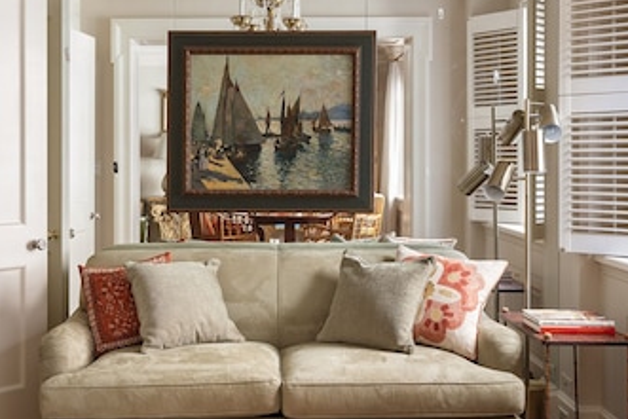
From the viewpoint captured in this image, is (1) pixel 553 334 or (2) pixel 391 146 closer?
(1) pixel 553 334

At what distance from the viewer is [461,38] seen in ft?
14.3

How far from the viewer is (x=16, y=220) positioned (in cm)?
404

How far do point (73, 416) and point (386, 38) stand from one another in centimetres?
222

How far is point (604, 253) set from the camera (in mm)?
3988

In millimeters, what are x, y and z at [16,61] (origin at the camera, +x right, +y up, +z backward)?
(-1342, 666, -3999)

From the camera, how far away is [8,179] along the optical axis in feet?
13.1

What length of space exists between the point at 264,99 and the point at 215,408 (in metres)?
1.55

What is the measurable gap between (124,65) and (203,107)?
0.45 meters

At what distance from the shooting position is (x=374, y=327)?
12.4ft

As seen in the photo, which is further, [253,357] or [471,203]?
[471,203]

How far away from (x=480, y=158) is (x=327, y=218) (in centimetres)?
78

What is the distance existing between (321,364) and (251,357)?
0.29m

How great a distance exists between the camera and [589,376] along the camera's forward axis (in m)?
4.27

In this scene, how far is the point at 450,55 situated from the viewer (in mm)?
4345

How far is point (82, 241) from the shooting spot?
4.35 meters

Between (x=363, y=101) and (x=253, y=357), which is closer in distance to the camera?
(x=253, y=357)

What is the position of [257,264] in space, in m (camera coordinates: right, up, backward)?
(-0.26, -0.25, -4.18)

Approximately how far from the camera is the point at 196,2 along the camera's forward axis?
4.31 m

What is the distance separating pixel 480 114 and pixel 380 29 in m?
0.64

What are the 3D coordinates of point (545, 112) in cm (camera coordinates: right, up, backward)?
(97, 41, -384)
